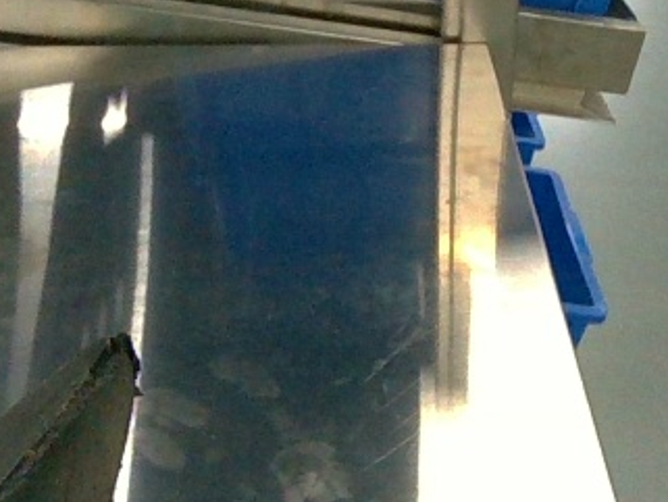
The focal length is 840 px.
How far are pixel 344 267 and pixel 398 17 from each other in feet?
1.21

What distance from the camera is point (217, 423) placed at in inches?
14.60

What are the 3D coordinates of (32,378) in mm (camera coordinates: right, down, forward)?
(-137, 57, 397)

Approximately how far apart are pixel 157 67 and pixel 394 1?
0.726 feet

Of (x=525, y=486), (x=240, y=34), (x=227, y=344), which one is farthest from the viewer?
(x=240, y=34)

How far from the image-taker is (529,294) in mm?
438

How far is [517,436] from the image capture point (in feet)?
1.18

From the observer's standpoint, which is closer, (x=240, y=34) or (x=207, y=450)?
(x=207, y=450)

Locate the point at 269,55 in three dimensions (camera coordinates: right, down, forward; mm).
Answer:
(-56, -170, 713)

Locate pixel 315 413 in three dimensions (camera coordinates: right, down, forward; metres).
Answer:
(-0.008, 0.070, 0.373)

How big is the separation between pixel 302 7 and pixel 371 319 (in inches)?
16.58

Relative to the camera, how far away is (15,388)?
15.45 inches

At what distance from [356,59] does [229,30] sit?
126mm

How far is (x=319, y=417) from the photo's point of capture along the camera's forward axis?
0.37m

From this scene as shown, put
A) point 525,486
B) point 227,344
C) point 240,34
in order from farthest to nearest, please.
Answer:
point 240,34
point 227,344
point 525,486

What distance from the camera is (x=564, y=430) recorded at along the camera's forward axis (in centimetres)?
36.1

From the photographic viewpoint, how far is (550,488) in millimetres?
337

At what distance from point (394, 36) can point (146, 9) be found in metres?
0.22

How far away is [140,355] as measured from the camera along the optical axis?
16.08 inches

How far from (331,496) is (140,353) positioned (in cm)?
12.6

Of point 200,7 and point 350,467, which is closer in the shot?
point 350,467

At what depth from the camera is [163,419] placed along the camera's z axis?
373 millimetres
